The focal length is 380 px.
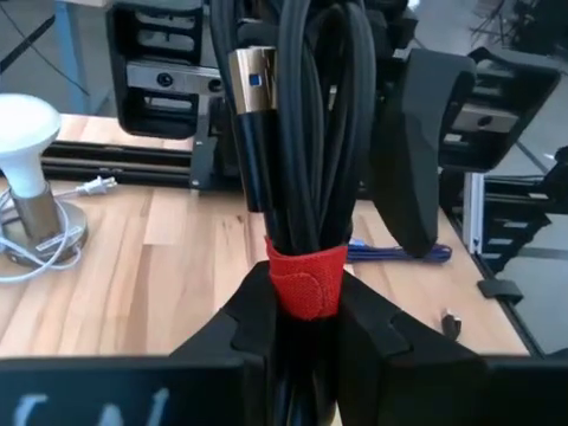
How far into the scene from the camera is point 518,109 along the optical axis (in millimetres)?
178

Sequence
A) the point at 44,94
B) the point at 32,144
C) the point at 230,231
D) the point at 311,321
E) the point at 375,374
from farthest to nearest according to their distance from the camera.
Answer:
1. the point at 44,94
2. the point at 230,231
3. the point at 32,144
4. the point at 311,321
5. the point at 375,374

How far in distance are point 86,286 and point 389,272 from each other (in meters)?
0.383

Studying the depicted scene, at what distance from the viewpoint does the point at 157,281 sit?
44.6 centimetres

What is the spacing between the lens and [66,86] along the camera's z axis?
7.331 ft

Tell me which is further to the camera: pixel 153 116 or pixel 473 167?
pixel 473 167

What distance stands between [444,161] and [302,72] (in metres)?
0.140

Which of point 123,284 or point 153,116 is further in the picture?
point 123,284

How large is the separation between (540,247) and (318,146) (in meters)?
2.247

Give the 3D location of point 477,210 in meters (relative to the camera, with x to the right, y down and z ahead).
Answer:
(0.296, -0.004, 0.600)

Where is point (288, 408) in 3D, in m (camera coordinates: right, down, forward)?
(0.001, 0.045, 0.088)

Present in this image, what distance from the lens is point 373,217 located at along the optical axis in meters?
0.610

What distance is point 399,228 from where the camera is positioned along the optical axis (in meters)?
0.122

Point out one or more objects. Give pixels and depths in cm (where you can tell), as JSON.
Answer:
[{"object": "coiled black USB cable", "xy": [297, 141]}, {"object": "silver plug", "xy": [250, 65], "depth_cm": 7.6}]

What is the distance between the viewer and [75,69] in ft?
6.039

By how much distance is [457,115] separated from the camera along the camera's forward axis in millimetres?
180

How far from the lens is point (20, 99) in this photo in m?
0.364

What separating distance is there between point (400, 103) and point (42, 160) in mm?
571
